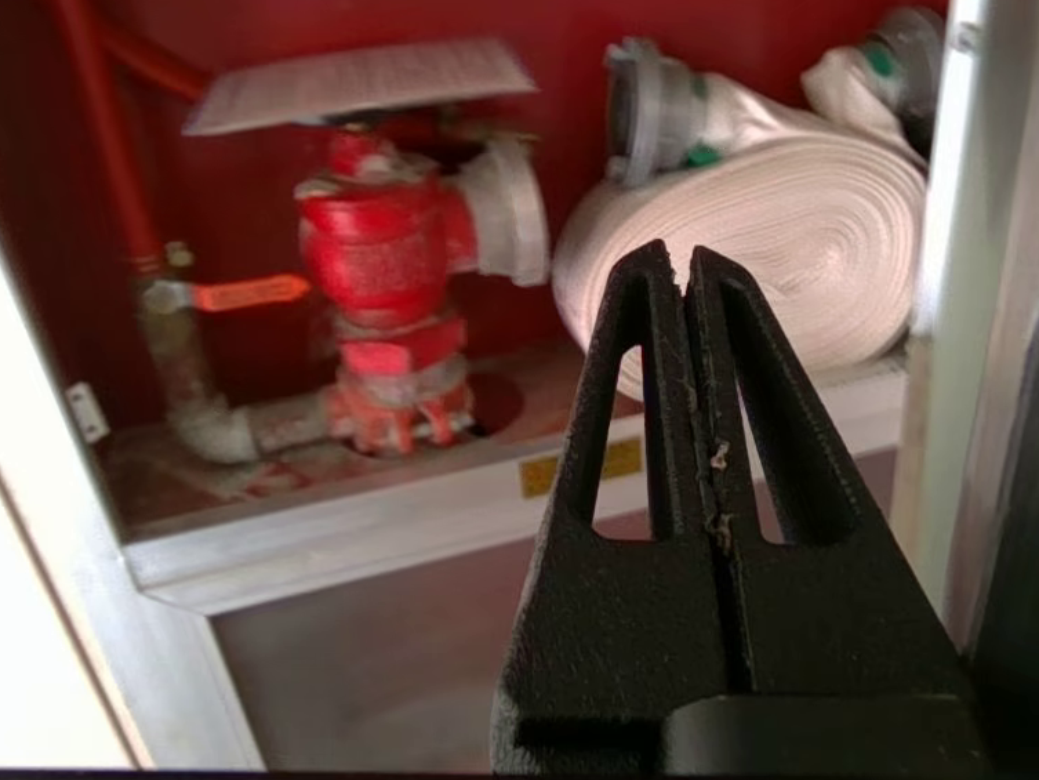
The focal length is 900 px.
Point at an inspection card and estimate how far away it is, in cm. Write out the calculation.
Position in the image: (359, 79)
Endpoints: (191, 109), (520, 60)
Apparent size = sqrt((520 - 191)**2 + (109 - 60)**2) = 333 px
True size ~ 19.8 cm
Depth = focal length * true size / apparent size = 900 * 19.8 / 333 = 53.5 cm
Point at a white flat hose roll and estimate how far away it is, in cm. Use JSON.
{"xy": [778, 242], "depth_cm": 66.6}
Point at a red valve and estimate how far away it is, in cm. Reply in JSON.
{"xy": [380, 257], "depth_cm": 58.8}
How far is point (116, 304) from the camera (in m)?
0.644
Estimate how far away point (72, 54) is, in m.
0.529
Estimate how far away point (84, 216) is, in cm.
60.7
